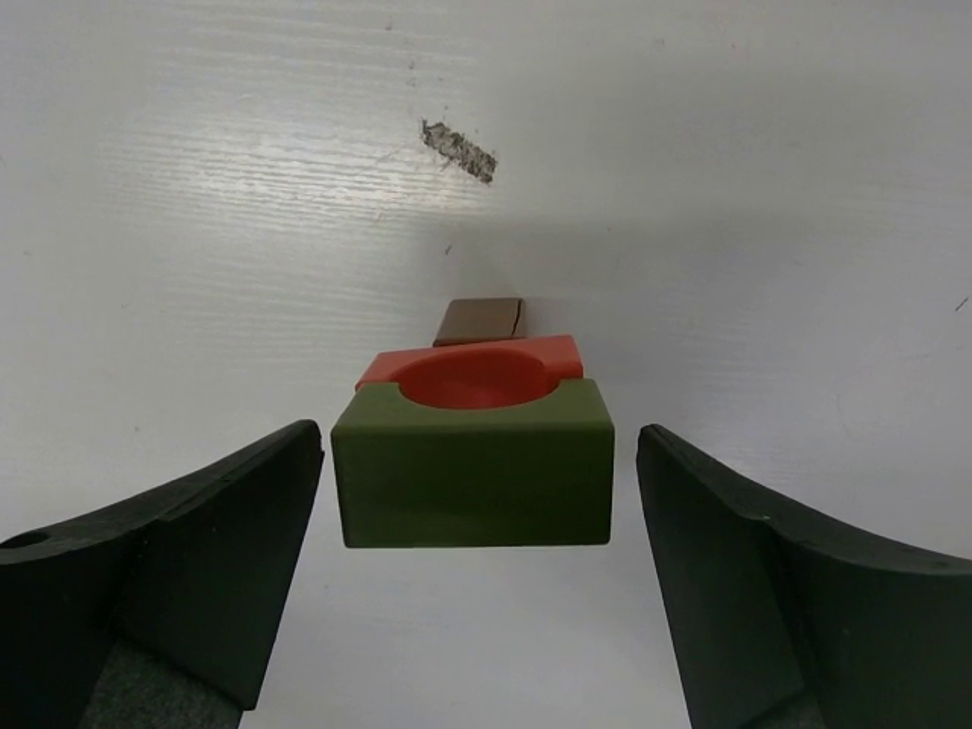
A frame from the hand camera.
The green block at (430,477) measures 3.0 centimetres across.
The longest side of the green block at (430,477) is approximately 5.8 centimetres.
